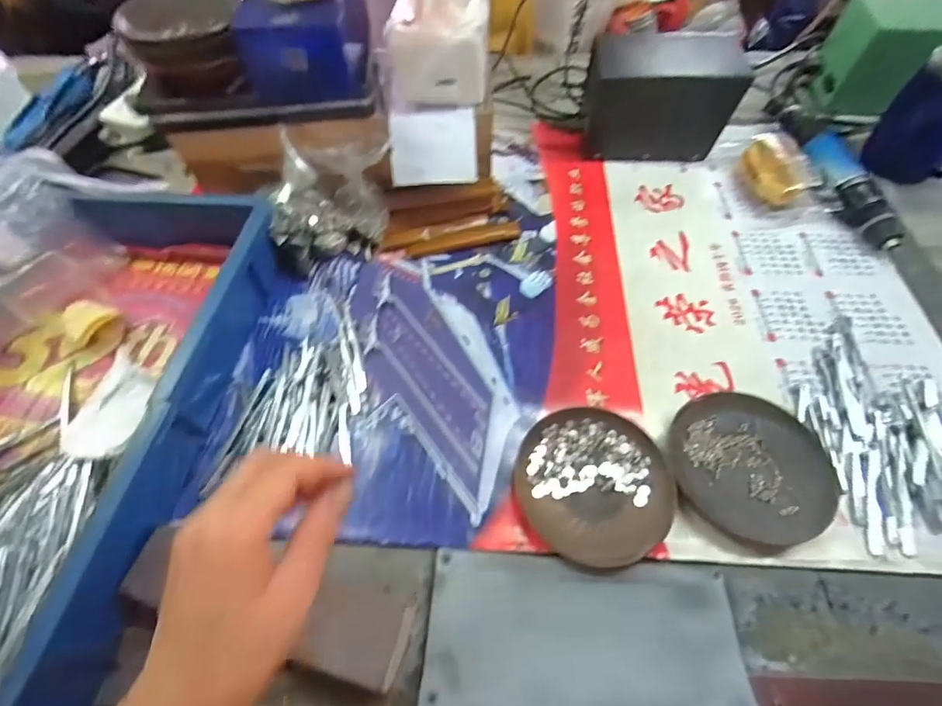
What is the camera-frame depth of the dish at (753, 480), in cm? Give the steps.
Edges: (672, 472), (837, 473)
Actual span parallel to the image plane ≈ 12.6 cm
Apparent span = √((837 - 672)² + (473 - 472)²) = 165 px
Focal length ≈ 440 px
Distance from the camera = focal length × actual span / apparent span = 440 × 12.6 / 165 = 33.6 cm
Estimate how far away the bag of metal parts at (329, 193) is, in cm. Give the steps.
Edges: (307, 148), (307, 275)
Actual span parallel to the image plane ≈ 13.1 cm
Apparent span = 275 - 148 = 127 px
Distance from the camera = focal length × actual span / apparent span = 440 × 13.1 / 127 = 45.4 cm
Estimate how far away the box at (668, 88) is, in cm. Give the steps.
Edges: (585, 81), (753, 81)
Actual span parallel to the image plane ≈ 20.1 cm
Apparent span = 753 - 585 = 168 px
Distance from the camera = focal length × actual span / apparent span = 440 × 20.1 / 168 = 52.6 cm
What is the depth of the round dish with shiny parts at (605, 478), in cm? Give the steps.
Edges: (512, 487), (676, 487)
Actual span parallel to the image plane ≈ 12.5 cm
Apparent span = 676 - 512 = 164 px
Distance from the camera = focal length × actual span / apparent span = 440 × 12.5 / 164 = 33.5 cm
